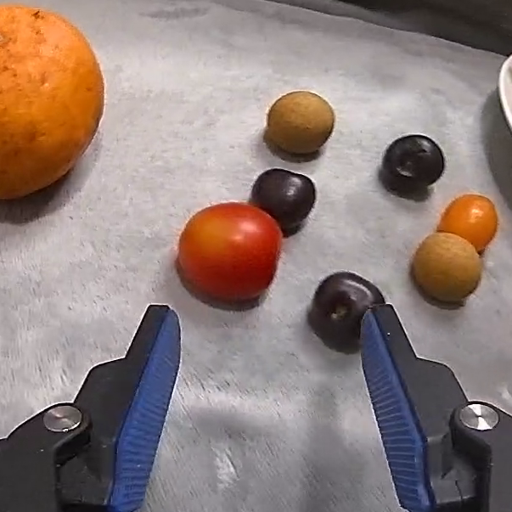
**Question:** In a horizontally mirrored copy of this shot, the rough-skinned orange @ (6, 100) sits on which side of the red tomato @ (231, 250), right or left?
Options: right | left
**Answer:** right

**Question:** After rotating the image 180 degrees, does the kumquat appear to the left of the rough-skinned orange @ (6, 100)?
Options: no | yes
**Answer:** yes

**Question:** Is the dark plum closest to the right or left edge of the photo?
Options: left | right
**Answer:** right

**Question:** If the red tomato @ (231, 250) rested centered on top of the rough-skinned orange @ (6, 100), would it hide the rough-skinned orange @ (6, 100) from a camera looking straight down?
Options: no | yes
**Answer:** no

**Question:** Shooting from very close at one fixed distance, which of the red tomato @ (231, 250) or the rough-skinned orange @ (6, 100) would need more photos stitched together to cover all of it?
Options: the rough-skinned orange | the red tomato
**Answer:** the rough-skinned orange

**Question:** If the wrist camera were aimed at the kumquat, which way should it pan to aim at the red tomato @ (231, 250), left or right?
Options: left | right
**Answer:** left

